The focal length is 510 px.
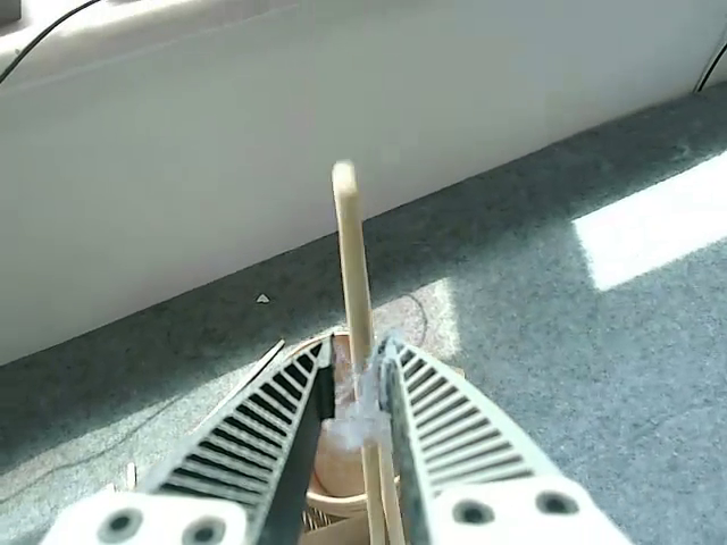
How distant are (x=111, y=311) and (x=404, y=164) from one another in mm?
308

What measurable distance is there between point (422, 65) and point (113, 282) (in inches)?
12.67

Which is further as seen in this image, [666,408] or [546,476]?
[666,408]

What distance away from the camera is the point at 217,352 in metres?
0.453

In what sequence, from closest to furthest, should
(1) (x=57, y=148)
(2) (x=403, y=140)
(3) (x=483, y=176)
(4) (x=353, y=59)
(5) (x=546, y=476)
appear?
(5) (x=546, y=476) < (1) (x=57, y=148) < (4) (x=353, y=59) < (2) (x=403, y=140) < (3) (x=483, y=176)

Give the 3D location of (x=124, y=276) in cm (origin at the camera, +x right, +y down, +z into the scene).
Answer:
(-20.9, 0.4, 45.0)

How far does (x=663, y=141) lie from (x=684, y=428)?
33.1 centimetres

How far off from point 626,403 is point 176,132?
38.8 centimetres

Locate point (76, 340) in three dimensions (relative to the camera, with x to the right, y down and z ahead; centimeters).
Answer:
(-26.5, 6.3, 47.6)

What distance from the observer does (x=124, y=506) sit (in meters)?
0.075

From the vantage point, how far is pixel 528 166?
0.557 metres

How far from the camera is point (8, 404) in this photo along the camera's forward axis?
443 mm

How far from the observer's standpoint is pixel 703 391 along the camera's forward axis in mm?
388

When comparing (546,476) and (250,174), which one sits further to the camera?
(250,174)

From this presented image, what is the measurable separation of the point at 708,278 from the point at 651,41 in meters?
0.253

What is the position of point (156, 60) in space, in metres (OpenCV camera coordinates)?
(-0.131, -0.133, 0.324)

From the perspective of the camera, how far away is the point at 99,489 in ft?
1.278

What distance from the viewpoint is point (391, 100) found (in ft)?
1.429

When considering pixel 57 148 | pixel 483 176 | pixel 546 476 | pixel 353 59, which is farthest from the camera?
pixel 483 176

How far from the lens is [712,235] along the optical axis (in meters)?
0.477

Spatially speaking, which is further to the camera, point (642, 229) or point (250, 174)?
point (642, 229)

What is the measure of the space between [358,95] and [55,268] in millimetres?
280

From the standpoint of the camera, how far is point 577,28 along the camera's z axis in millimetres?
468
